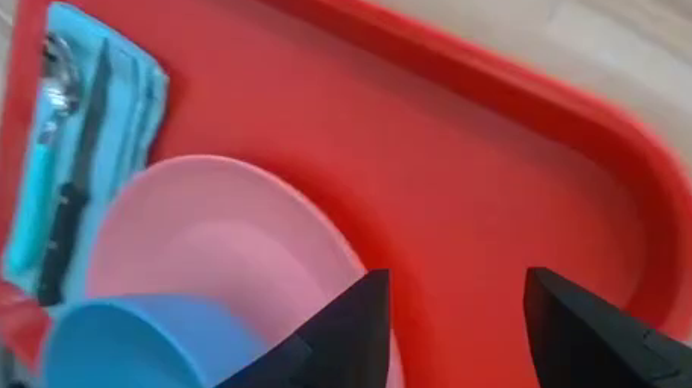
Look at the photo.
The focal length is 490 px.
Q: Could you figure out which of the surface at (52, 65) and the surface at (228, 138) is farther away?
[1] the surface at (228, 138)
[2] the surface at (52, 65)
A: [2] the surface at (52, 65)
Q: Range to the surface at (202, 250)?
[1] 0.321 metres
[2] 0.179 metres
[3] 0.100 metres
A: [1] 0.321 metres
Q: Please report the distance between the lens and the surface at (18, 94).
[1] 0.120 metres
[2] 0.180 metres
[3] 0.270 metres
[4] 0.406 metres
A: [4] 0.406 metres
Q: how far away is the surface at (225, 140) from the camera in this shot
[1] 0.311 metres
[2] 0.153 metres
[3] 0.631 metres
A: [1] 0.311 metres
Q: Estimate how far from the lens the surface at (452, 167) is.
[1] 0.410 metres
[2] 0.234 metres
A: [2] 0.234 metres
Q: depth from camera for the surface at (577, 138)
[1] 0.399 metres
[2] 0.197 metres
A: [2] 0.197 metres
